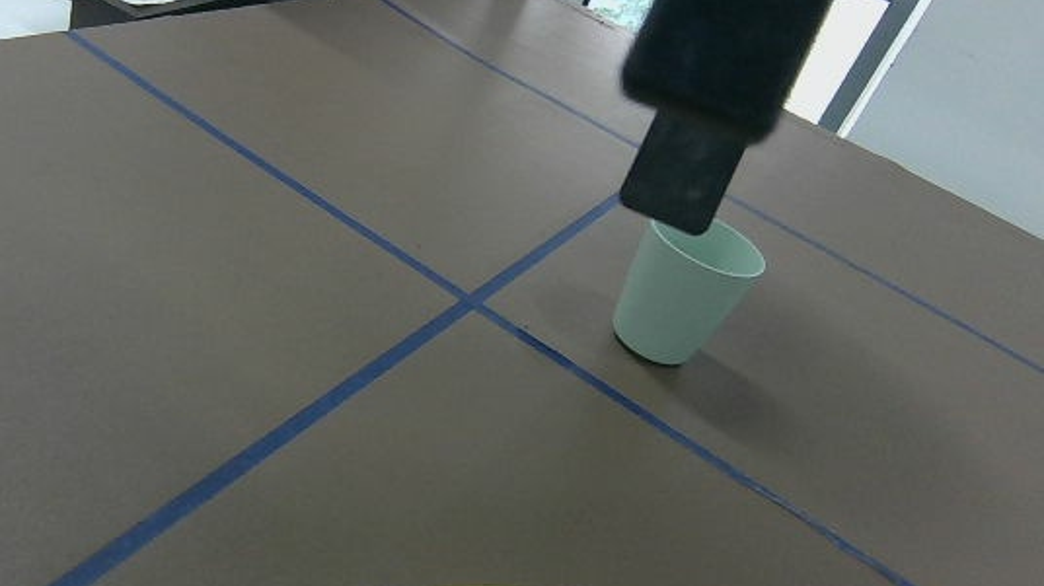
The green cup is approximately 0.066 m in width.
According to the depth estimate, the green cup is 0.549 m from the camera.
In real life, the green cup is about 0.105 m long.
